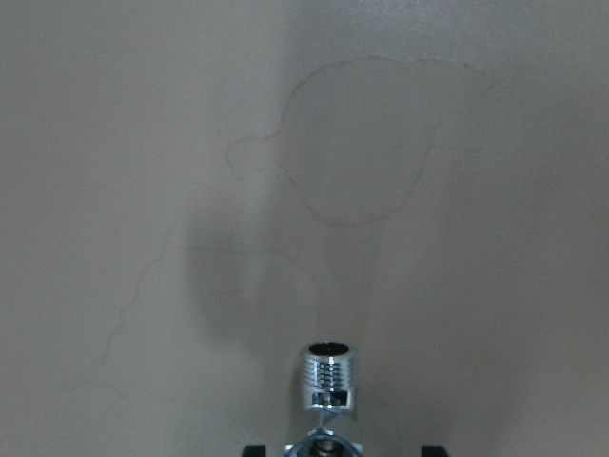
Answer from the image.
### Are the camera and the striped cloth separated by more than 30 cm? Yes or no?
No striped cloth in view

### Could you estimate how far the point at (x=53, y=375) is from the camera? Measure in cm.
20.3

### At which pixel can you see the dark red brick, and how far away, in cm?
Dark red brick not visible

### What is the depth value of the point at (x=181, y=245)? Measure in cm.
19.2

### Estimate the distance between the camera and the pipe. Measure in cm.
15.3

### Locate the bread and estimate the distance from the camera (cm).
Not found

